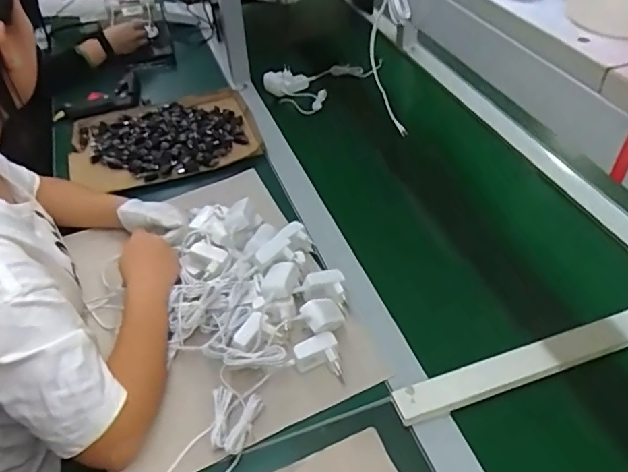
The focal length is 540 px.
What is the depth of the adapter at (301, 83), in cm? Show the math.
Endpoints: (262, 76), (372, 72)
Actual size ≈ 25.8 cm
Apparent size = sqrt((372 - 262)^2 + (76 - 72)^2) = 110 px
Depth = focal length * actual size / apparent size = 540 * 25.8 / 110 = 126.7 cm
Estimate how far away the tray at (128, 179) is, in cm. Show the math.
Endpoints: (68, 162), (254, 121)
Actual size ≈ 38.2 cm
Apparent size = sqrt((254 - 68)^2 + (162 - 121)^2) = 190 px
Depth = focal length * actual size / apparent size = 540 * 38.2 / 190 = 108.6 cm
